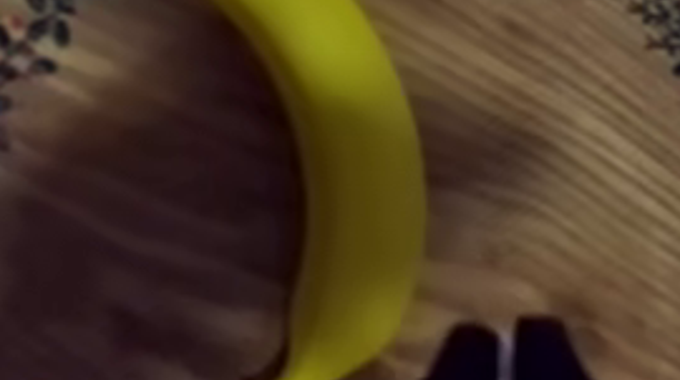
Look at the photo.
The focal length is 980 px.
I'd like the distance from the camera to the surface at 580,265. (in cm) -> 29.5 cm
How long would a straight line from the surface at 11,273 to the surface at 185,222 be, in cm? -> 5.1 cm
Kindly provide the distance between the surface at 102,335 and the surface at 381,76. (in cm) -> 10.6 cm
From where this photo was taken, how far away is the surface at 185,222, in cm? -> 27.2 cm
